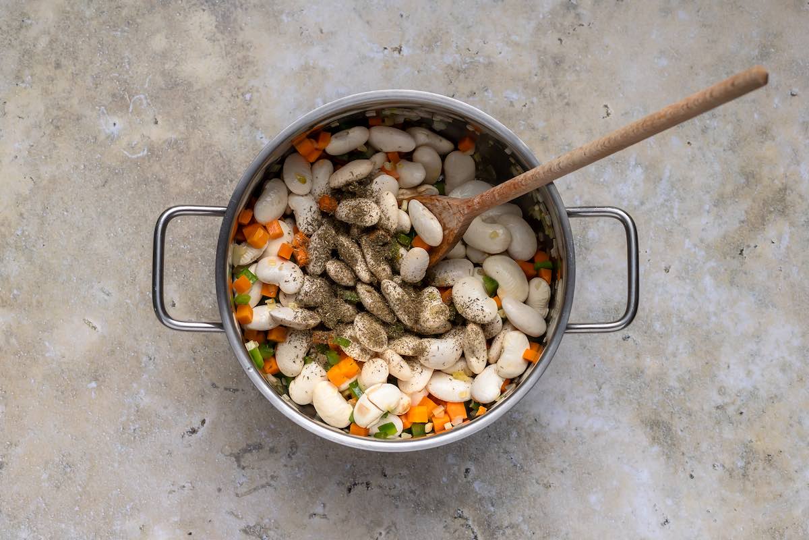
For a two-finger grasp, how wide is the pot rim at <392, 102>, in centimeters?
21.8 centimeters wide.
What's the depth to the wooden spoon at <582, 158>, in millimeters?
The wooden spoon at <582, 158> sits about 519 millimeters away.
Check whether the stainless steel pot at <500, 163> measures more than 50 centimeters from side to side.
No
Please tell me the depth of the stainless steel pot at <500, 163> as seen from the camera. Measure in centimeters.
Around 63.5 centimeters.
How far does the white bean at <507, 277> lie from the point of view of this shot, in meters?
0.632 meters, roughly.
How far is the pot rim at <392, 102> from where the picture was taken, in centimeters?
Maybe 59.9 centimeters.
